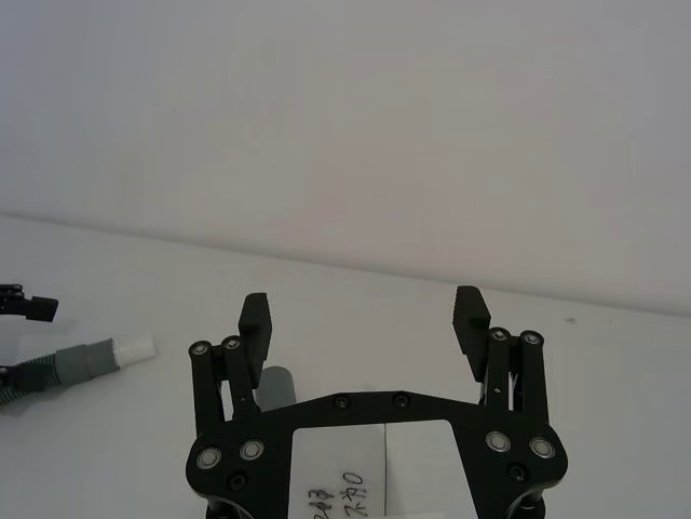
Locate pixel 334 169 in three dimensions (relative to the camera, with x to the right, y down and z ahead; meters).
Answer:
(-0.013, -0.085, 0.403)

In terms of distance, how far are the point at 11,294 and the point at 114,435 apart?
0.125 m

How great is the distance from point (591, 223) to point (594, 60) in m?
0.137

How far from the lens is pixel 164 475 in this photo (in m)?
0.247

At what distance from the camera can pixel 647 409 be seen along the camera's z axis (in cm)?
30.5

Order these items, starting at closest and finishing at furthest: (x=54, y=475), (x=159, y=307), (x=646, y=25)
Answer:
(x=54, y=475)
(x=646, y=25)
(x=159, y=307)

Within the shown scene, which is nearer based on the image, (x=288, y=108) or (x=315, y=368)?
(x=315, y=368)

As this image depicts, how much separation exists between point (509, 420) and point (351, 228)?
330mm

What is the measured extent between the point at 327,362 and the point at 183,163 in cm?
25.9

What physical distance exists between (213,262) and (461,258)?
24.9 centimetres

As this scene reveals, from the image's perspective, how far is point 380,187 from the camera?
402 millimetres

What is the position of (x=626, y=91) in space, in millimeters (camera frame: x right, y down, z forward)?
(213, -128, 320)

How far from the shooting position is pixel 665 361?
346 mm

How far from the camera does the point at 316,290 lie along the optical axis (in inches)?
15.63

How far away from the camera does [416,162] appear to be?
383mm

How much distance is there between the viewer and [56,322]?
0.347 meters

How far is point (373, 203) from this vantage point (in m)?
0.412

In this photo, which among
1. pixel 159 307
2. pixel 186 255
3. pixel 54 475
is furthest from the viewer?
pixel 186 255

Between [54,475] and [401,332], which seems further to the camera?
[401,332]

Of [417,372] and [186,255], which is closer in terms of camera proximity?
[417,372]

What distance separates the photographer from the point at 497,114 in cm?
34.7

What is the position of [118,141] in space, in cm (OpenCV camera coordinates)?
(-23.7, -12.2, 43.4)

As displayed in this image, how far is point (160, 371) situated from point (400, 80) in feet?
0.969
